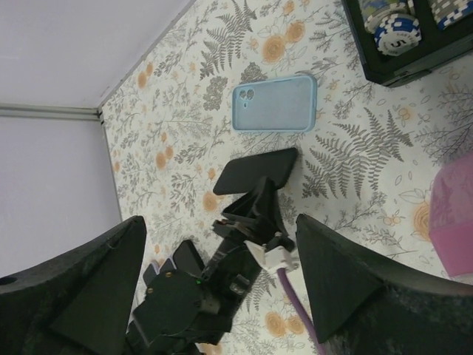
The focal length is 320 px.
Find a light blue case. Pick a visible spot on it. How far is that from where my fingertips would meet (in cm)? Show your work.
Where the fingertips would meet: pixel (220, 220), depth ~ 14.9 cm
Light blue case: pixel (274, 103), depth ~ 47.4 cm
Forward = object depth - fingertip depth = 47.4 - 14.9 = 32.5 cm
Right of the fingertips ~ 7.9 cm
Down from the fingertips ~ -13.3 cm
Distance = sqrt(forward**2 + right**2 + down**2) = sqrt(32.5**2 + 7.9**2 + (-13.3)**2) = 36.0 cm
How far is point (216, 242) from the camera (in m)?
0.597
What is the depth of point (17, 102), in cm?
83.9
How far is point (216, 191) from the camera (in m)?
0.541
